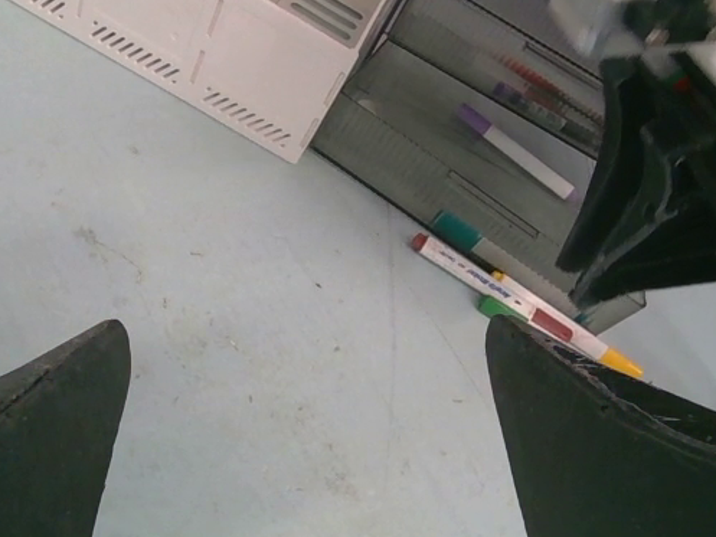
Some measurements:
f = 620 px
Q: Is the spot at pixel column 347, row 287 more in the foreground than the spot at pixel column 689, row 64? Write 1 for yes and 0 for no.
A: 0
Q: Would you say the spot at pixel column 108, row 498 sits under 18 cm away from the camera? Write 1 for yes and 0 for no.
A: 0
Q: Estimate the distance from the camera to the spot at pixel column 392, row 316. Measure in cm. No need to be exact.
A: about 37 cm
Q: How much is the distance from the spot at pixel column 578, row 120 to the spot at pixel column 333, row 529, in cm? No need to be exact.
A: about 34 cm
Q: Estimate depth: the spot at pixel column 333, row 529. Measure in cm. No need to be exact.
A: about 27 cm
Q: If you measured straight from the spot at pixel column 389, row 209 to the spot at pixel column 347, row 287 with a ruler, what would you get, in cm? No need to be exact.
A: about 8 cm
Q: Quick check: how far is the spot at pixel column 108, row 498 from the spot at pixel column 392, row 316, in cm? No need to be exact.
A: about 19 cm
